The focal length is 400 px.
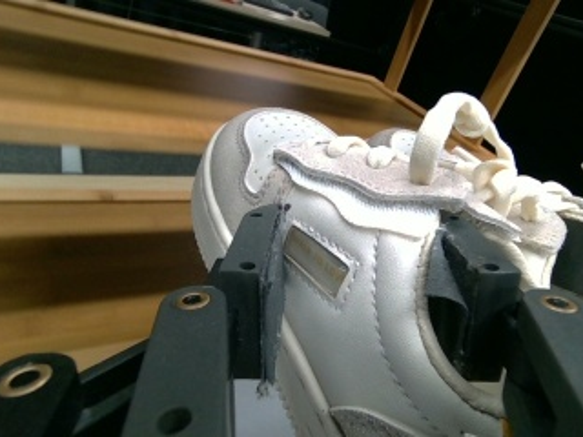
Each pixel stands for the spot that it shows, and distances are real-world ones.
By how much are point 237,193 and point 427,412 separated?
3.33 inches

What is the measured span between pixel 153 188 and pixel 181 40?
18.4 centimetres

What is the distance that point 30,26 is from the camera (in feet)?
0.934

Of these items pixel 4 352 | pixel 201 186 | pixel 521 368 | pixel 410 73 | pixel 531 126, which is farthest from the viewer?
pixel 410 73

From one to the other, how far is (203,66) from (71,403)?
31.7 cm

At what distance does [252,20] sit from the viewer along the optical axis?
134.2 centimetres

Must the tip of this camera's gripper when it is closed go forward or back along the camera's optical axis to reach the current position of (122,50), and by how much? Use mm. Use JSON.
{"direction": "forward", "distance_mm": 190}

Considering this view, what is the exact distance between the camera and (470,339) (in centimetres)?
7.4

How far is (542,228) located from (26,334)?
1.079 feet

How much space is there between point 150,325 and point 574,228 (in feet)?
1.004

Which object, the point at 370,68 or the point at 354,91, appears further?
the point at 370,68

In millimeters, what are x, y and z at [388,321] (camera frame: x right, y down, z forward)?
(21, 22, 84)

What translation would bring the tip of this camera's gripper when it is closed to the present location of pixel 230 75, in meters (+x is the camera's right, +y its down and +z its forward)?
(-0.068, -0.128, 0.224)

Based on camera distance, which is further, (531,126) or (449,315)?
(531,126)

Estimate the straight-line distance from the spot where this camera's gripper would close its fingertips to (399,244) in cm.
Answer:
2.5

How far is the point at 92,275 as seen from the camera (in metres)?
0.352

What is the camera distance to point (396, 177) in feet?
0.324

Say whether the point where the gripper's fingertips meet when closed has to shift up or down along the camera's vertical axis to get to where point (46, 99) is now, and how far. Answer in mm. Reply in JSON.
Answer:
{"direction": "up", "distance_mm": 67}

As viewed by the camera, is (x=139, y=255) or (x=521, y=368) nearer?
(x=521, y=368)

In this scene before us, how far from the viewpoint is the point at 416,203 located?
0.305ft

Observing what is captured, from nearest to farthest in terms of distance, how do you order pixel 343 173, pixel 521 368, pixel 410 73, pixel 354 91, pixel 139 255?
pixel 521 368, pixel 343 173, pixel 139 255, pixel 354 91, pixel 410 73

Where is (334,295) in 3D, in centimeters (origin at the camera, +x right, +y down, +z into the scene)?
(1.0, 1.8, 9.1)

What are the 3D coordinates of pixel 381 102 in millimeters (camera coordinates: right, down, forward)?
(97, -124, 418)

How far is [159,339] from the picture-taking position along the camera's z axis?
6.0 cm

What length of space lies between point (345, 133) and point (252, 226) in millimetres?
231

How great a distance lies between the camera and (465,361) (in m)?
0.076

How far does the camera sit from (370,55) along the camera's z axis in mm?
1464
